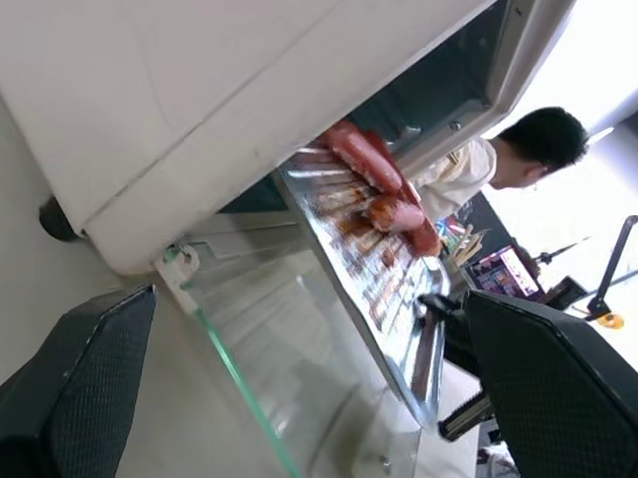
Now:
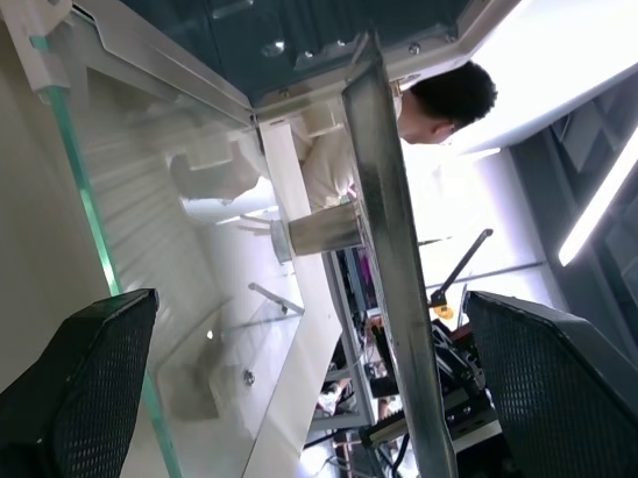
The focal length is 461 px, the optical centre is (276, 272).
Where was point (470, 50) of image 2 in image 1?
[508, 108]
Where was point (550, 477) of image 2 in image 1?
on the gripper
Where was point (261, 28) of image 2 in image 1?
hidden
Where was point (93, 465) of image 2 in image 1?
on the gripper
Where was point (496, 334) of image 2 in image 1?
on the gripper
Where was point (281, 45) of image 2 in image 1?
hidden
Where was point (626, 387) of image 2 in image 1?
on the gripper
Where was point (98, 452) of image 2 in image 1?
on the gripper
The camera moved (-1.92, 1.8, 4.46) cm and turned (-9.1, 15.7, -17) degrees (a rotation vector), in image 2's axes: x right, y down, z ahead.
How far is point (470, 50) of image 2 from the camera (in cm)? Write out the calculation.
In image 1: (508, 108)
Lens distortion: small
Without the rotation = (508, 108) rotated by (9.1, -15.7, 17) degrees = (420, 99)
Parallax in x = 420 - 470 = -50 px
Pixels from centre = 420 - 276 = 144 px
Depth = (focal length * move right - pixels from centre * move ahead) / parallax = (461 * (-1.92) - 144 * 4.46) / (-50) = (-885.12 - 642.24) / (-50) = -1527.36 / (-50) = 30.5 cm
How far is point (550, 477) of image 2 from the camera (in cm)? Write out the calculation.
In image 1: it moves with the camera, so can't triangulate
Depth by eye ~ 7.1 cm
